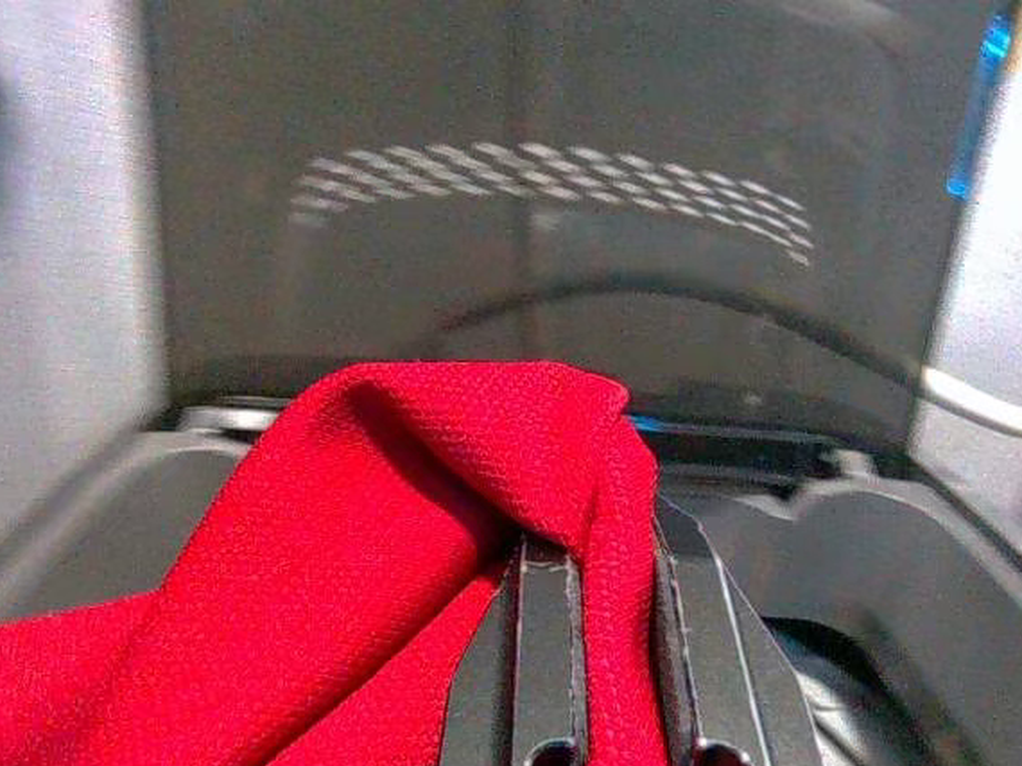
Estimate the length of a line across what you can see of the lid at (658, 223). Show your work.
Real size ≈ 40.8 cm
Opposite edges: (162, 223), (954, 223)
Size in the image = 954 - 162 = 792 px
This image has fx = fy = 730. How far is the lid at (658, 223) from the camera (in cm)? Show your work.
Depth = focal length * real size / size in the image = 730 * 40.8 / 792 = 37.6 cm
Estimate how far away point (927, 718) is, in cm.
35.0
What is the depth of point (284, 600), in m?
0.092
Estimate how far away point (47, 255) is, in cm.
52.4
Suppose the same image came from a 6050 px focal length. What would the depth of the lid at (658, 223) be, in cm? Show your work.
Depth = focal length * real size / size in the image = 6050 * 40.8 / 792 = 311.7 cm
